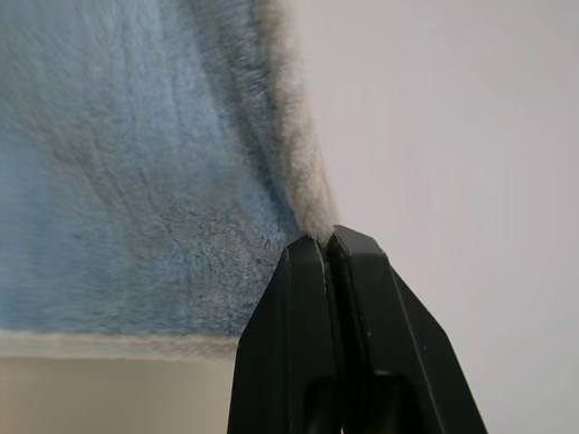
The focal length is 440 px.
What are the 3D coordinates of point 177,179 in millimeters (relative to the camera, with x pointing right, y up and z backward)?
(-27, 9, -103)

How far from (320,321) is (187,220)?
0.052m

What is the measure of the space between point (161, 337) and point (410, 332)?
6.3 centimetres

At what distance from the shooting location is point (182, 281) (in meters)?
0.106

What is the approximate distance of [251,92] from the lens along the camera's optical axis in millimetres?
89

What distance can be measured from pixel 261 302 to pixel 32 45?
85 mm

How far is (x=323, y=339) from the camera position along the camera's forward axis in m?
0.062

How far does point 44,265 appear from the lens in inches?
4.26

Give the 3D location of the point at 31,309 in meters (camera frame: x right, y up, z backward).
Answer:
(-0.065, -0.023, -0.107)

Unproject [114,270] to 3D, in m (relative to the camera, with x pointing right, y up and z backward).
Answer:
(-0.043, -0.013, -0.106)

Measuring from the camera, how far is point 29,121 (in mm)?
110

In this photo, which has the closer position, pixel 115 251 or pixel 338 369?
pixel 338 369

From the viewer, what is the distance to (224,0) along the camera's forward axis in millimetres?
89

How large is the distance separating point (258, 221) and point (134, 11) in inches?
2.11

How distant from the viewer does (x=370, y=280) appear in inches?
2.84

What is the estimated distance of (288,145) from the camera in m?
0.090

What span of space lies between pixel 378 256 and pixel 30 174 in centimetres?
9.1

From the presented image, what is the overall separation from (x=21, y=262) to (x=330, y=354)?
0.298 feet

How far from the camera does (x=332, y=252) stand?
0.275ft

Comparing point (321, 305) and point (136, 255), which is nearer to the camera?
point (321, 305)

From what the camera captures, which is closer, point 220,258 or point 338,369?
point 338,369
